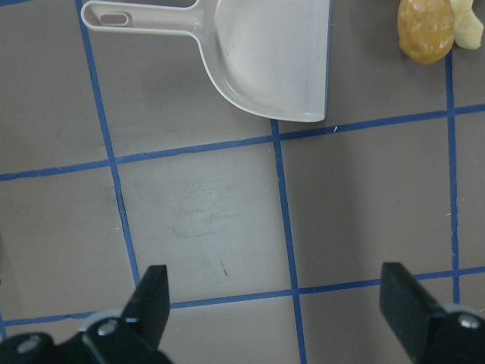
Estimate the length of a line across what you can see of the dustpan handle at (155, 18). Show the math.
Actual size ≈ 13.7 cm
Edges: (82, 18), (201, 18)
Size in pixels = 201 - 82 = 119 px
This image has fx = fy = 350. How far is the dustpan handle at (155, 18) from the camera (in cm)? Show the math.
Distance = focal length × actual size / size in pixels = 350 × 13.7 / 119 = 40.3 cm
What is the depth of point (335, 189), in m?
0.51
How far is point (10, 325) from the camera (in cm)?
57.0
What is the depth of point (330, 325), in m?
0.55
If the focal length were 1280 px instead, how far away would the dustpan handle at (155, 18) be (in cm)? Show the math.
Distance = focal length × actual size / size in pixels = 1280 × 13.7 / 119 = 147.4 cm
